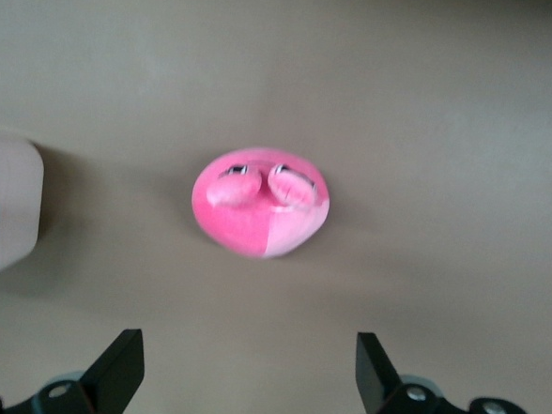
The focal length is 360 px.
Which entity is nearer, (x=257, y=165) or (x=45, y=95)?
(x=257, y=165)

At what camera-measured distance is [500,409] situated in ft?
0.306

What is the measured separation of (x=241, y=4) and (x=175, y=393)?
2.104 feet

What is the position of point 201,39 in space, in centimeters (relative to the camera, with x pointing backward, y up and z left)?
(-52.9, 24.4, 10.9)

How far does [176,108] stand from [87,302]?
35.5 cm

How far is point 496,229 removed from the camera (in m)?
0.566

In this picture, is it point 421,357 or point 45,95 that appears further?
point 421,357

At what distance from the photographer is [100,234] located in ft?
1.917

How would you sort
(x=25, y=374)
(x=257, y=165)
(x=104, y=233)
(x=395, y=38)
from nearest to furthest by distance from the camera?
(x=257, y=165)
(x=395, y=38)
(x=104, y=233)
(x=25, y=374)

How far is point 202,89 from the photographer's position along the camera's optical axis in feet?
1.776

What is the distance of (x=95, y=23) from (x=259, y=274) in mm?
450

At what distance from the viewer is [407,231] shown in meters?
0.570

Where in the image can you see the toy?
[261,213]

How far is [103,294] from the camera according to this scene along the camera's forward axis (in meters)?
0.602

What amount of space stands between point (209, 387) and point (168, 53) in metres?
0.550

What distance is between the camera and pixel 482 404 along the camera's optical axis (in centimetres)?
9.8

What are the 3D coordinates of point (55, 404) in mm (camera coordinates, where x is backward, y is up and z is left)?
(-100, -55, 61)

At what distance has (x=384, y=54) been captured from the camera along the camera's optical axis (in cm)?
52.5
